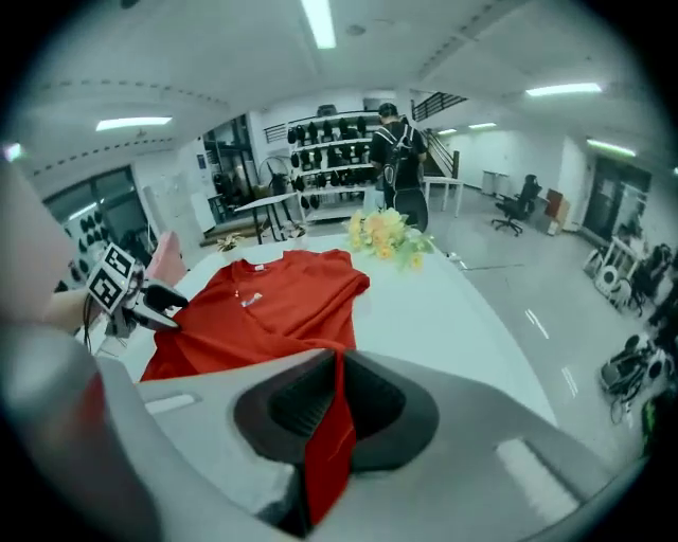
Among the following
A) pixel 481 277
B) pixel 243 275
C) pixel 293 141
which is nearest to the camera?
pixel 243 275

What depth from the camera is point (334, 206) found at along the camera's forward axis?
11.202 feet

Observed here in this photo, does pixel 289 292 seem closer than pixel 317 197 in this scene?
Yes

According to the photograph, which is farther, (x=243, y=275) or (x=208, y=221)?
(x=208, y=221)

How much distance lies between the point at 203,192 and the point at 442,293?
18.530 ft

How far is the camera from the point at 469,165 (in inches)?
157.99

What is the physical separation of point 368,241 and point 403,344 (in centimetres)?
26.2

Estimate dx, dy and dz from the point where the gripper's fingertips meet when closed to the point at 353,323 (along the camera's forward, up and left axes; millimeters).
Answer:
(133, -28, -30)

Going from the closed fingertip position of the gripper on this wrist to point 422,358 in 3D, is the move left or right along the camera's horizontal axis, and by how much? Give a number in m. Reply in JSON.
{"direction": "right", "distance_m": 0.116}

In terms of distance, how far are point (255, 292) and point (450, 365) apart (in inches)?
13.84

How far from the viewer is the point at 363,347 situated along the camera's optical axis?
205mm

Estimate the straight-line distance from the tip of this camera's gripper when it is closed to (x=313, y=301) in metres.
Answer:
0.159

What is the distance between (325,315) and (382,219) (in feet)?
0.912

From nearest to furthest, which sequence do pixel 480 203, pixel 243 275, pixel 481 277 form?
1. pixel 243 275
2. pixel 481 277
3. pixel 480 203

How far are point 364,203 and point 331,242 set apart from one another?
7.428 feet

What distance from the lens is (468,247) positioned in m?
1.860

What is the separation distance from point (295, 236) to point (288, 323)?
9.94 inches

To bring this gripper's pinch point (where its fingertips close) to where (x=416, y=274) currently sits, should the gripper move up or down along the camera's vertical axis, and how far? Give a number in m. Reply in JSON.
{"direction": "up", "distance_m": 0.046}

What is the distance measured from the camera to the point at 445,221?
2619 mm

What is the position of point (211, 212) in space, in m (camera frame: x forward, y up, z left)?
(3.592, 1.640, 3.510)

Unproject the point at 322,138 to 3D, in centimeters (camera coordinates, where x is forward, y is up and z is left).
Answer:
(220.3, 222.5, 25.9)

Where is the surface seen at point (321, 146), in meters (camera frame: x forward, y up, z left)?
(2.240, 2.066, 0.274)

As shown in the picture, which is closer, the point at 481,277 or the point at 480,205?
the point at 481,277

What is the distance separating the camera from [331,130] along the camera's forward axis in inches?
82.40

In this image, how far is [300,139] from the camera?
2162 millimetres

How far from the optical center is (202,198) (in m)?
3.241

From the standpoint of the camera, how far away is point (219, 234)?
11.011 feet
